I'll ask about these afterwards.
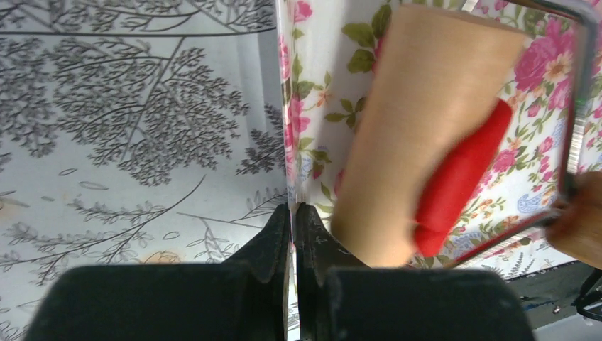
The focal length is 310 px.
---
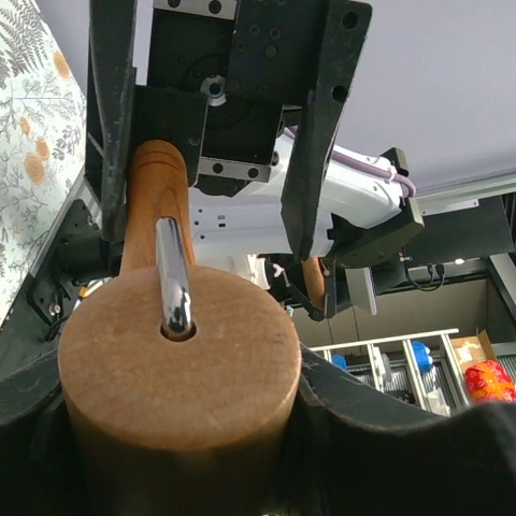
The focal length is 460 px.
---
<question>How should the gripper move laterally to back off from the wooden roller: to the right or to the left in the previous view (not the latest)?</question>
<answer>left</answer>
